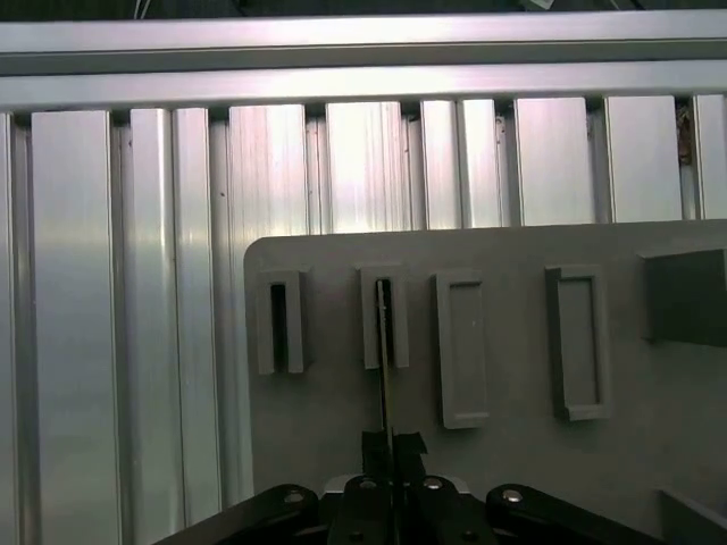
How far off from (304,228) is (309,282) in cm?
2.4

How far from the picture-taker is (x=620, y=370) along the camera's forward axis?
7.12 inches

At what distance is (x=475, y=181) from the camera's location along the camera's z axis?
18.9cm

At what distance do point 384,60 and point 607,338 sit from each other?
14.6 cm

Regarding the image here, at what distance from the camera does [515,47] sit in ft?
0.628

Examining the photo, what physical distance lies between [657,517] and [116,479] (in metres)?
0.218

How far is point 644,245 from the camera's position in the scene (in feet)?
0.602

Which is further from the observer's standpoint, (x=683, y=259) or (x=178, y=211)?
(x=178, y=211)

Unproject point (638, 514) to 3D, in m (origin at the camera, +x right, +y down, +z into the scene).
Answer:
(0.112, 0.095, 0.179)

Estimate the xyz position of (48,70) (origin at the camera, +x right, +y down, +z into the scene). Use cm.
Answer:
(-13.1, -8.7, 18.5)

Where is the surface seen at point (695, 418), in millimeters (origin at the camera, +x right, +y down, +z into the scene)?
(137, 57, 182)

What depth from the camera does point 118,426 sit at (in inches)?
7.09

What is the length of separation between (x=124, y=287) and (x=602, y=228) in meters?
0.198

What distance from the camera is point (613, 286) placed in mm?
182

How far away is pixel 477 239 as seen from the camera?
180mm

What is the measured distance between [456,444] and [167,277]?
13.5 centimetres

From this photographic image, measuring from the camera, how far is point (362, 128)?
189 millimetres

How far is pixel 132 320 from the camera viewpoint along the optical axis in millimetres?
183

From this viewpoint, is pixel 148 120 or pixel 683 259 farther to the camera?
pixel 148 120

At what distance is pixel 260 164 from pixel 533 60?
4.96 inches
